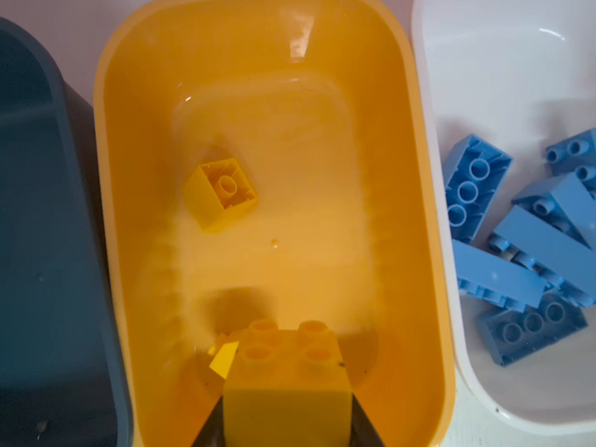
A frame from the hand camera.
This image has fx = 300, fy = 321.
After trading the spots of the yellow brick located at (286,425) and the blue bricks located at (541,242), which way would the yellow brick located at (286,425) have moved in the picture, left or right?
Right.

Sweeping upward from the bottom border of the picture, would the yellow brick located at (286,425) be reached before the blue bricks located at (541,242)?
Yes.

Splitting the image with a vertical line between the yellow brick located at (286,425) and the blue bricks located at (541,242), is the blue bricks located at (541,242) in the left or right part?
Right.

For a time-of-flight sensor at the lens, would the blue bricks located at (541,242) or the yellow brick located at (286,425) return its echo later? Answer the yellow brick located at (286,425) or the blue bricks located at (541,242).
The blue bricks.

